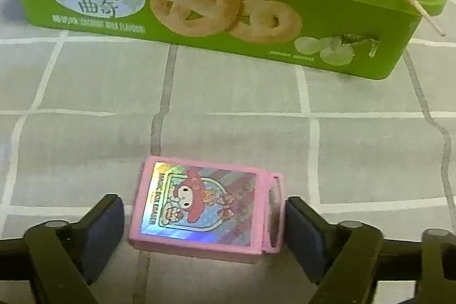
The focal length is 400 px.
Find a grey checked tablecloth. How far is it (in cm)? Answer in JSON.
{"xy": [421, 155], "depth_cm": 17.8}
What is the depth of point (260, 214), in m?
0.15
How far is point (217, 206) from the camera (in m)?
0.15
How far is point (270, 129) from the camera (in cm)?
18.3
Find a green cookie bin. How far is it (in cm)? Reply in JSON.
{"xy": [207, 16], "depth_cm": 20.2}
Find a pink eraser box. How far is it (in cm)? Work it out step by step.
Location: (207, 208)
Edges: (203, 257), (214, 164)
Size in pixels = √((214 - 203)² + (257 - 164)²) = 94 px
True size ≈ 3.8 cm
Distance from the camera = focal length · true size / size in pixels = 400 · 3.8 / 94 = 16.2 cm
